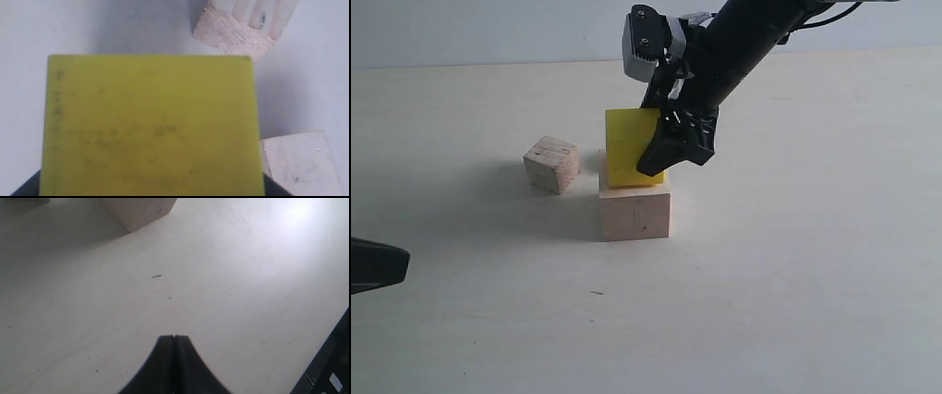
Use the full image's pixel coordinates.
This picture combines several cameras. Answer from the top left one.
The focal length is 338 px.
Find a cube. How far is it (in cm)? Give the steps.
Location: (150, 157)
Edges: (43, 164), (261, 164)
Size in the image = 261 − 43 = 218 px
True size ≈ 5.8 cm
Depth = focal length × true size ÷ size in the image = 338 × 5.8 ÷ 218 = 9.0 cm
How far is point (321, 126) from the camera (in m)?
0.25
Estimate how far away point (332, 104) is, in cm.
25.1
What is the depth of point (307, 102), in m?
0.25
